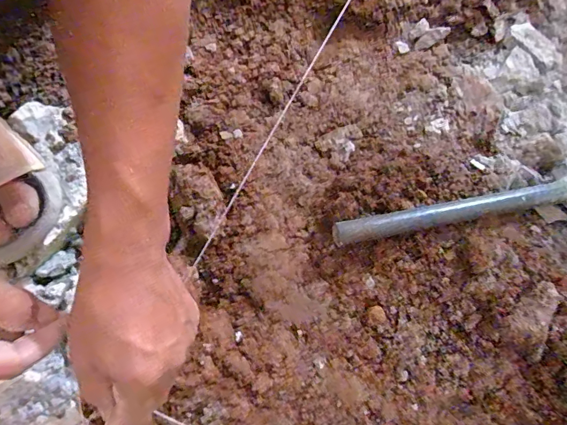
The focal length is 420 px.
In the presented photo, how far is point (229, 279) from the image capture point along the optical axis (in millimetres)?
390

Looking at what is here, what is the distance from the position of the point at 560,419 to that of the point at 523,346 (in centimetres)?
6.4

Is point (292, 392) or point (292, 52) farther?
point (292, 52)

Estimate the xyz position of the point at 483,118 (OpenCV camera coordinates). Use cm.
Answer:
(21.7, -10.2, 45.4)

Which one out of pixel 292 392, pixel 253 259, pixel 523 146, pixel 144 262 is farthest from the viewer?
pixel 523 146

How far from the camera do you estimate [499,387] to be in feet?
1.18

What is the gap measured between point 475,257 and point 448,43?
27.3cm

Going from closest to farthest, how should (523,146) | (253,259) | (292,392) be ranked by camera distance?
(292,392)
(253,259)
(523,146)

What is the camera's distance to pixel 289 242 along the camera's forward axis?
405 mm

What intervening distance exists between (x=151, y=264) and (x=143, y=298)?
21 millimetres

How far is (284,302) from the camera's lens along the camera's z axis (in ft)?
1.24

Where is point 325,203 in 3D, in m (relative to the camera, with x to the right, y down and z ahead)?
(0.042, -0.009, 0.418)

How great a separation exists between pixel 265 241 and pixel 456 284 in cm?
17.9

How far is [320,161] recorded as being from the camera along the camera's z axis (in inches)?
17.66

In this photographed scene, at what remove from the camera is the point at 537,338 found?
0.36m

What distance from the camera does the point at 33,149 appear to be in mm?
411

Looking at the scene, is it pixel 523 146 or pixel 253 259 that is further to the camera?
pixel 523 146

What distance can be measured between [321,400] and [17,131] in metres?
0.38

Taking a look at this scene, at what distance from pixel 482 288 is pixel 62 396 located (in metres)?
0.38

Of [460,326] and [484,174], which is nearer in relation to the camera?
[460,326]

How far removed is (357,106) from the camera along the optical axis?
18.44 inches

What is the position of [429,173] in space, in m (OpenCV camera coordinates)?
(0.147, -0.039, 0.420)

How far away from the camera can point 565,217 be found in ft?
1.36
